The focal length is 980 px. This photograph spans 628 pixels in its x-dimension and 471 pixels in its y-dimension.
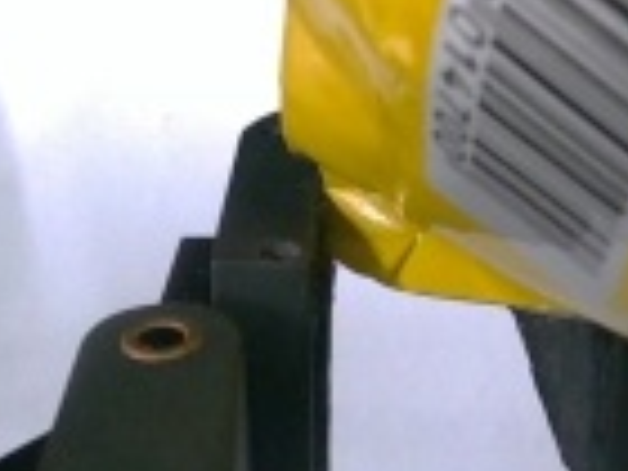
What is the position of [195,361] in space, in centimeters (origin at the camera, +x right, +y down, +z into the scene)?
(-0.9, 0.9, 7.3)

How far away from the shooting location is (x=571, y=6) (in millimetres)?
60

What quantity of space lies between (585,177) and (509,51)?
0.039 ft

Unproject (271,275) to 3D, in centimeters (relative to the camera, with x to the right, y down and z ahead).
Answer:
(-0.3, 0.3, 8.2)

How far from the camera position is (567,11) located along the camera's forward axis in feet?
0.199

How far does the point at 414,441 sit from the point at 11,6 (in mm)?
208

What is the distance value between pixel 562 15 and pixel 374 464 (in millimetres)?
165

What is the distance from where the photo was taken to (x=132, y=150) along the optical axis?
0.283 m

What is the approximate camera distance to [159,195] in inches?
10.68

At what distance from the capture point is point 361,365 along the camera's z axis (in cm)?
23.0

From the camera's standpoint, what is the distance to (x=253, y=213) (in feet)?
0.293

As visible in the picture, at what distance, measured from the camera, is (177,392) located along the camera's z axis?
70 mm

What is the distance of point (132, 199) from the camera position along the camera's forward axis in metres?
0.273

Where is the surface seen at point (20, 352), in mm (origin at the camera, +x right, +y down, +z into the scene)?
(-74, 29, 254)

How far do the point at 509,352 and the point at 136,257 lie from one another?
10.0 cm

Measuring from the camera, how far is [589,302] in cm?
8.4
